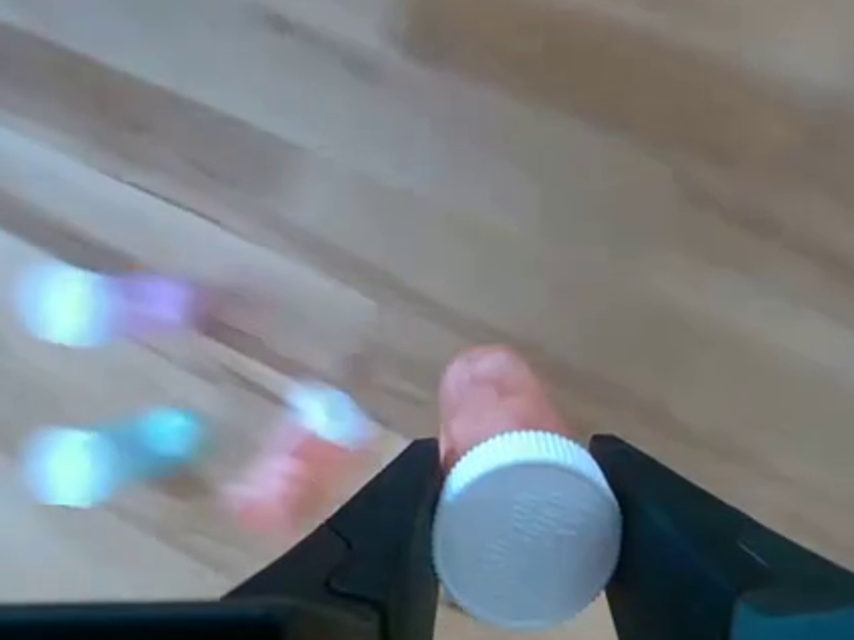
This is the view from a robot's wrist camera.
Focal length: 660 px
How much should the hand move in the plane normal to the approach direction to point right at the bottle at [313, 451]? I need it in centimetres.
7.0 to the left, then 7.5 down

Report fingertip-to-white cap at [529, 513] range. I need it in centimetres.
2.4

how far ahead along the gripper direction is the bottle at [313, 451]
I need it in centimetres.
13.8

